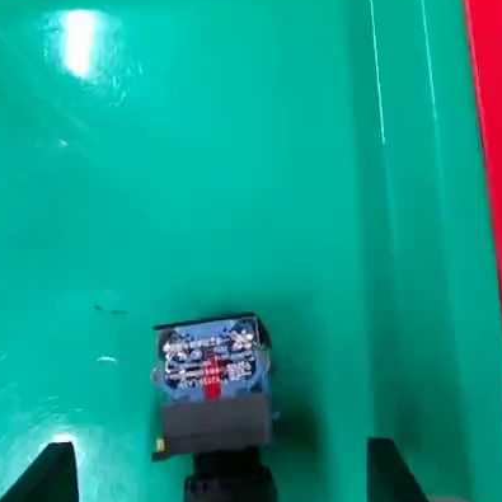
[request] Am I, at my fingertips, closer than 20 centimeters to the green tray at (98, 258)? Yes or no?
[reply] yes
[request] In its own camera frame, must the tool tip rise or drop to point straight at the push-button switch at (217, 409)?
[reply] up
